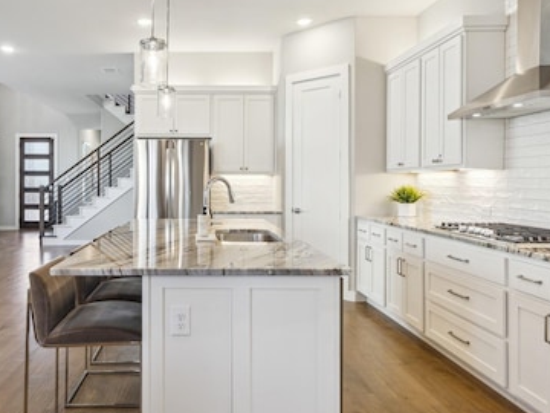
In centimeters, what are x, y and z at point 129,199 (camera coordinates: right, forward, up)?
(-268, 867, 12)

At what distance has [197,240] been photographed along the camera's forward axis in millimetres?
2717

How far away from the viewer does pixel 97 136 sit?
12282 millimetres

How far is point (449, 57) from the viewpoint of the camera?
3.90 meters

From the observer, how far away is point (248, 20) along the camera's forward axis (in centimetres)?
515

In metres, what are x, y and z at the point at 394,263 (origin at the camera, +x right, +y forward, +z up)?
(0.95, 4.22, -0.46)

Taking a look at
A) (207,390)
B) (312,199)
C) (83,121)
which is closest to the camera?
(207,390)

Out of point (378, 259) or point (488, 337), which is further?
point (378, 259)

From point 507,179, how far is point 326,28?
2557mm

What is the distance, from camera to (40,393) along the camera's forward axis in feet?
8.98

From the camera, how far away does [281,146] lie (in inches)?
233

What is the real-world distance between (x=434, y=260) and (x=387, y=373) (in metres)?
0.83

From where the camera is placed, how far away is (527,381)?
269cm

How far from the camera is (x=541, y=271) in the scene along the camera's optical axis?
253 centimetres

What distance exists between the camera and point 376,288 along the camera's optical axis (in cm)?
464

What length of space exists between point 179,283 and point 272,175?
4.37 metres

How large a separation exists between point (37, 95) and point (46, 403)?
335 inches

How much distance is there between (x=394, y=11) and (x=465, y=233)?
274cm

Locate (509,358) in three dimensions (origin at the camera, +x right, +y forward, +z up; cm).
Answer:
(121, 283, -79)

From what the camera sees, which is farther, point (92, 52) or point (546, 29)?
point (92, 52)

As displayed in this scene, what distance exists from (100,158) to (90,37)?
11.7 ft

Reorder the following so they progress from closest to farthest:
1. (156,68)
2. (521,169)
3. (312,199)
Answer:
(156,68)
(521,169)
(312,199)

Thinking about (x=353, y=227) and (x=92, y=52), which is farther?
(x=92, y=52)
